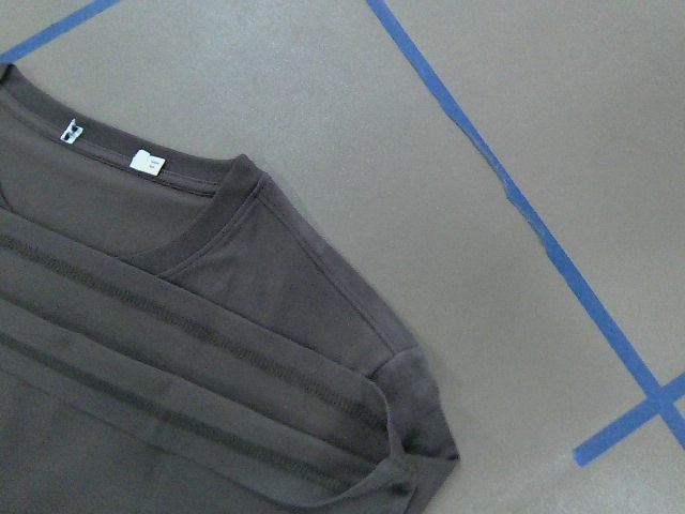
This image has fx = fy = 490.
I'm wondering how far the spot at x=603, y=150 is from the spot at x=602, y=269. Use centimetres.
approx 7.5 centimetres
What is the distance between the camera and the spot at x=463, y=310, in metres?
Depth: 0.292 metres.
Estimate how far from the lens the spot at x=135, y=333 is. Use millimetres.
Looks like 291 millimetres.
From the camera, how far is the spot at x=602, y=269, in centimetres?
The spot at x=602, y=269 sits about 29.5 centimetres away.
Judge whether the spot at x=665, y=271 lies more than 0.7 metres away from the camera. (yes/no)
no
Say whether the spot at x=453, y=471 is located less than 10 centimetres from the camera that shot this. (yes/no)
no
